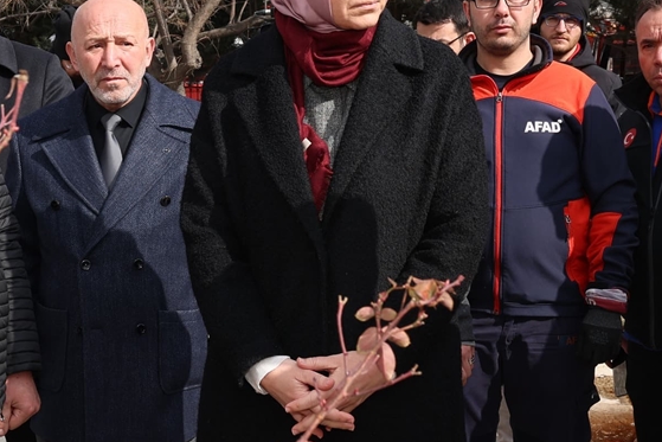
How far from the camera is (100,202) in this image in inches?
134

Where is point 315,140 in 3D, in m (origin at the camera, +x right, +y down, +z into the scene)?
(-0.03, -0.18, 2.53)

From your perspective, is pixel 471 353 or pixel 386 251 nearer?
pixel 386 251

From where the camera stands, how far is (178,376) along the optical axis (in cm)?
339

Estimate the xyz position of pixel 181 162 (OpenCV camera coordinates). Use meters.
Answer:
(-0.44, -0.17, 3.49)

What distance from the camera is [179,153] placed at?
3502 millimetres

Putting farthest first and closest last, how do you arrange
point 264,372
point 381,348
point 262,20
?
point 262,20 > point 264,372 > point 381,348

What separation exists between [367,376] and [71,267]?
1.53m

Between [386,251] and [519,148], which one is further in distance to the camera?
[519,148]

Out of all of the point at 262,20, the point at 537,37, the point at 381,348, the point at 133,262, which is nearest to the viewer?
the point at 381,348

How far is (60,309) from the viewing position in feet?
11.3

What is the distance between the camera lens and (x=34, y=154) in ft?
11.6

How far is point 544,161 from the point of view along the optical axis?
379 centimetres

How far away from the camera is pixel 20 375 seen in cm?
323

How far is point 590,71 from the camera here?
640 cm

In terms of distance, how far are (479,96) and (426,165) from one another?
1.47m

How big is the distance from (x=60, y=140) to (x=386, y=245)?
4.78 feet

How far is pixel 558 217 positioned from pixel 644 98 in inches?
25.7

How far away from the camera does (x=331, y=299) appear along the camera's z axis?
2.44m

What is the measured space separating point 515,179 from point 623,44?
49.4 feet

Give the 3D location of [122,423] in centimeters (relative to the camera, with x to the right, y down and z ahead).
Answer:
(-59, 58, 335)

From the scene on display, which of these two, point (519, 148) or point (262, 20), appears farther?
point (262, 20)

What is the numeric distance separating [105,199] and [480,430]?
1.44m
